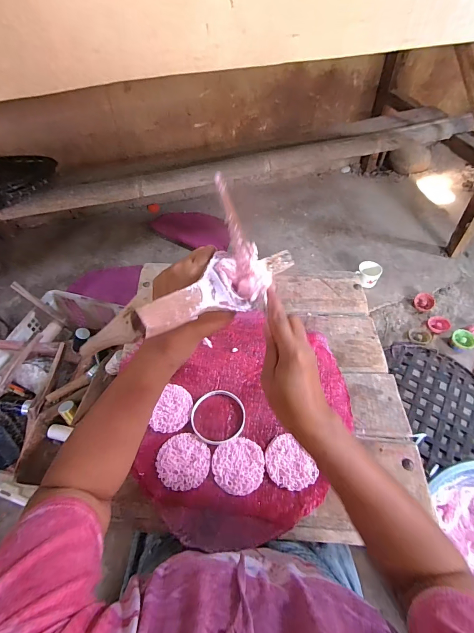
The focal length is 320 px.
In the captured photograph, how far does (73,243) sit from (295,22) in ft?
3.54

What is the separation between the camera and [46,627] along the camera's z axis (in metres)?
0.20

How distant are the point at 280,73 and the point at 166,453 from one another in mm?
1389

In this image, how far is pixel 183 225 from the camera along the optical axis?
1320 millimetres

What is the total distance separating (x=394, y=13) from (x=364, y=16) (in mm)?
60

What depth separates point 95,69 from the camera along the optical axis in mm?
525

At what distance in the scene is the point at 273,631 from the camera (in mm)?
263

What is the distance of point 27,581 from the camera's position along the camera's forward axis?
0.23 m

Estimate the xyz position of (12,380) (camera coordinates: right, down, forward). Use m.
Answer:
(-0.539, 0.152, 0.765)

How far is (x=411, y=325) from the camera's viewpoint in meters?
1.05

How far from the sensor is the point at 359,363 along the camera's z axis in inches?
24.05

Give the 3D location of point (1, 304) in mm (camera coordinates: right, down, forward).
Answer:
(-810, -42, 1099)

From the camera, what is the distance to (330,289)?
0.72 metres

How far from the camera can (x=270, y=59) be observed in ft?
1.95

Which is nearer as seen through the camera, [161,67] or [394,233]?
[161,67]

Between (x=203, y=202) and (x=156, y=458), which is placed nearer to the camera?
(x=156, y=458)

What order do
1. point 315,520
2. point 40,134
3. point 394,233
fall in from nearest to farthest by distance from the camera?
point 315,520, point 40,134, point 394,233

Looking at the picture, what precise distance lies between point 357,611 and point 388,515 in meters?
0.08

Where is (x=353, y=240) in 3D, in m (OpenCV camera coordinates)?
(0.486, -0.314, 1.327)

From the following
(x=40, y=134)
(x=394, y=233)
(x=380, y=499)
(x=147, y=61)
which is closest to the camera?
(x=380, y=499)

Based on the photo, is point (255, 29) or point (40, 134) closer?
point (255, 29)

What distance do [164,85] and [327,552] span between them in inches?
55.74

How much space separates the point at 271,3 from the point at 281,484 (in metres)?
0.78
